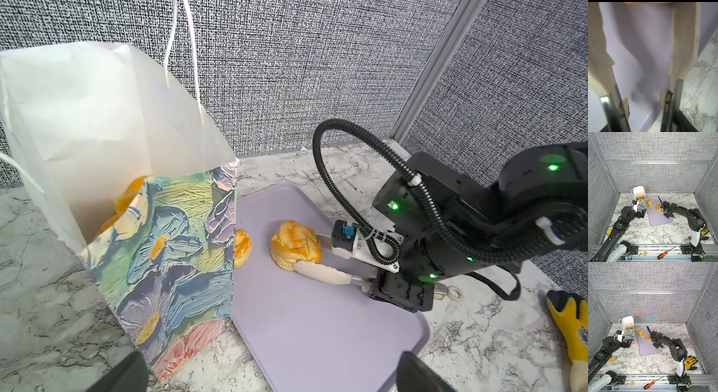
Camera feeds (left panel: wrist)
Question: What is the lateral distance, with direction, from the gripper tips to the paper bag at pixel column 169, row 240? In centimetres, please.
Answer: left: 6.7 centimetres

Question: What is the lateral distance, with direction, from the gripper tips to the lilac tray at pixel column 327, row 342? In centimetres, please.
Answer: right: 8.8 centimetres

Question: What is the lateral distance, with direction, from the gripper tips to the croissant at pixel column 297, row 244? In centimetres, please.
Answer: right: 4.9 centimetres

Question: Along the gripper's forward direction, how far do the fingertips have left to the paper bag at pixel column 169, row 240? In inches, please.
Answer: 3.6 inches

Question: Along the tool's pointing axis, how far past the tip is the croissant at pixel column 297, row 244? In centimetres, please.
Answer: 29.0 centimetres

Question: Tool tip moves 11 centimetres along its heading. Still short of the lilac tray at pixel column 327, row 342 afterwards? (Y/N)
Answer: Y

